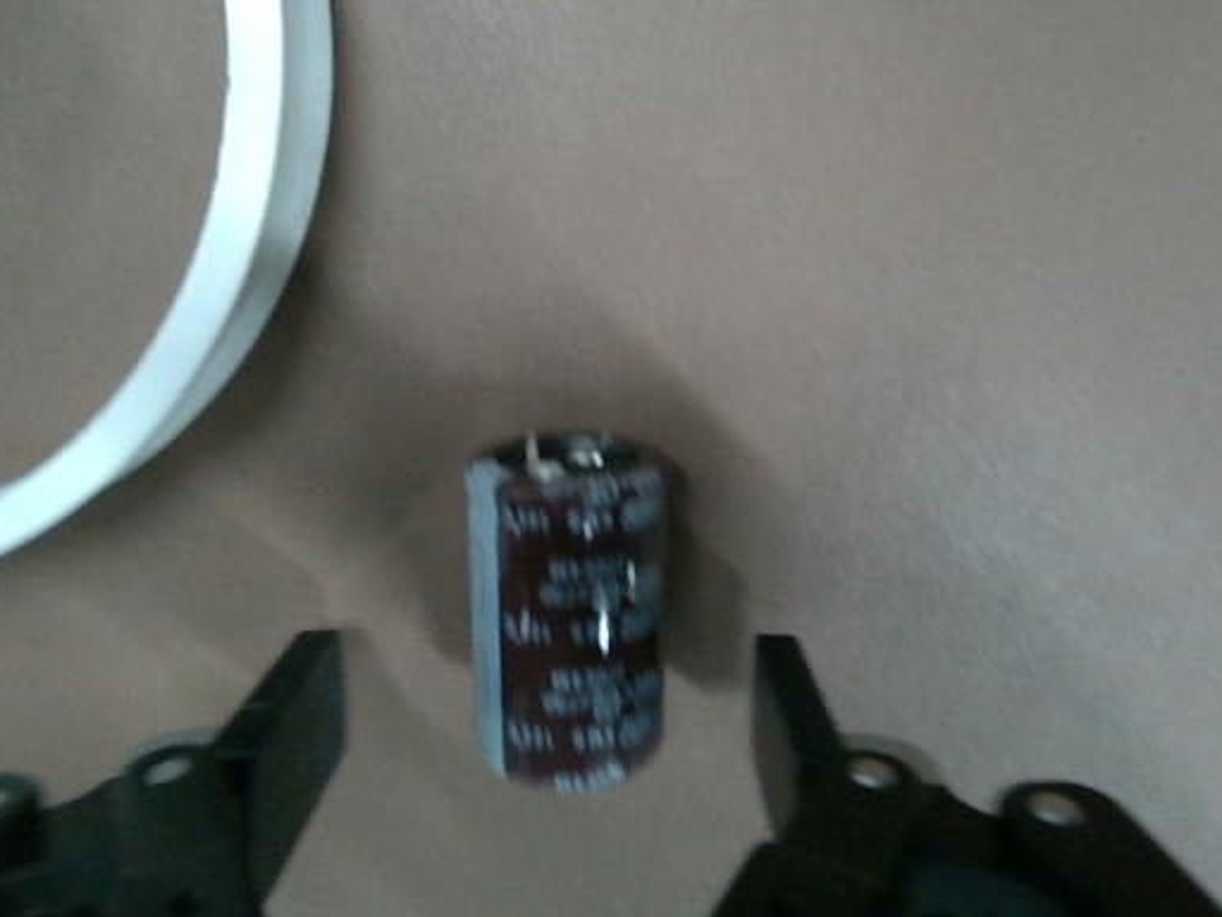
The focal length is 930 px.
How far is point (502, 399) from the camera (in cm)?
15.2
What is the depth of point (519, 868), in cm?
16.8
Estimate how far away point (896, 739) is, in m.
0.164
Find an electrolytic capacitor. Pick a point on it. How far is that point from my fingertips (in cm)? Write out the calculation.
Where the fingertips would meet: at (546, 703), depth ≈ 16.4 cm
Electrolytic capacitor: at (574, 612), depth ≈ 13.0 cm
Ahead = object depth − fingertip depth = 13.0 − 16.4 = -3.4 cm
Right of the fingertips ≈ 0.6 cm
Down from the fingertips ≈ -2.6 cm
Distance = √(ahead² + right² + down²) = √((-3.4)² + 0.6² + (-2.6)²) = 4.3 cm
